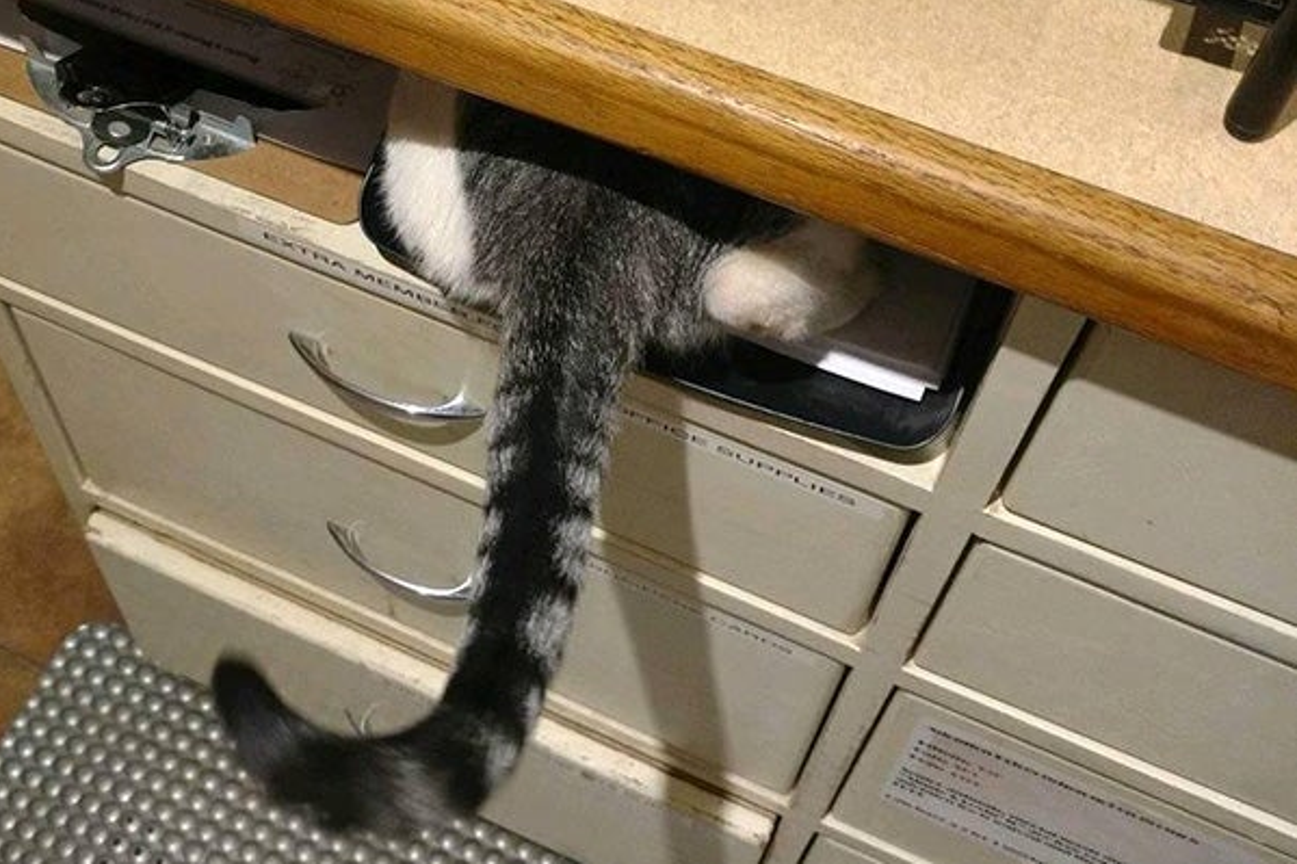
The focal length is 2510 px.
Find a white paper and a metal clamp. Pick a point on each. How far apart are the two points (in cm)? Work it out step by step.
White paper: pixel (182, 40), depth ≈ 119.4 cm
Metal clamp: pixel (139, 96), depth ≈ 118.1 cm
Offset in the image plane ≈ 3.4 cm
Depth offset = 119.4 - 118.1 = 1.3 cm
Distance = √(offset in the image plane² + depth offset²) = √(3.4² + 1.3²) = 3.6 cm
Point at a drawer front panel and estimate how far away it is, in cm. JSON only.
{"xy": [414, 362], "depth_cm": 121.0}
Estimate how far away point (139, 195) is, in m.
1.196
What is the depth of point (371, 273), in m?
1.155
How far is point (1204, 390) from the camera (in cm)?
98.1
